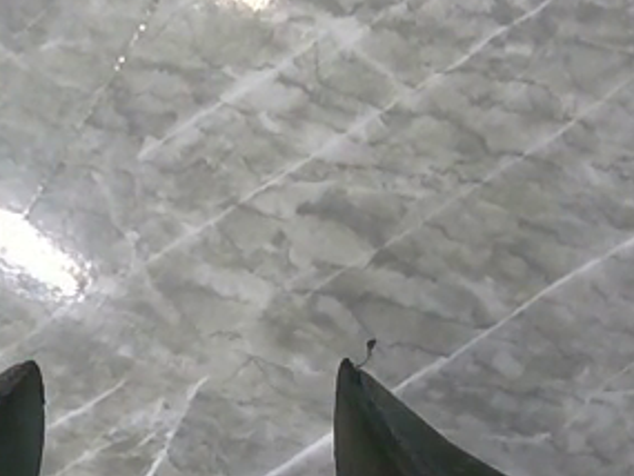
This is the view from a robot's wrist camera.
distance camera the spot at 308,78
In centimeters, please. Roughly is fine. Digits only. 27
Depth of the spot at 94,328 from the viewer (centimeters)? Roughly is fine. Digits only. 27
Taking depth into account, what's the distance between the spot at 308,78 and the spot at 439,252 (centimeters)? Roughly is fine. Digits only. 7
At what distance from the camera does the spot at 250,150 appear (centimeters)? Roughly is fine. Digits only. 27
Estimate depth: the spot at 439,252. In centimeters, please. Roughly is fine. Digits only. 27
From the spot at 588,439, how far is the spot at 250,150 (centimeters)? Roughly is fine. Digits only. 14
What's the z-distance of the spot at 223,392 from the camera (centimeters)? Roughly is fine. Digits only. 28
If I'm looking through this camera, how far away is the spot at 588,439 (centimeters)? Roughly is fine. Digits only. 28
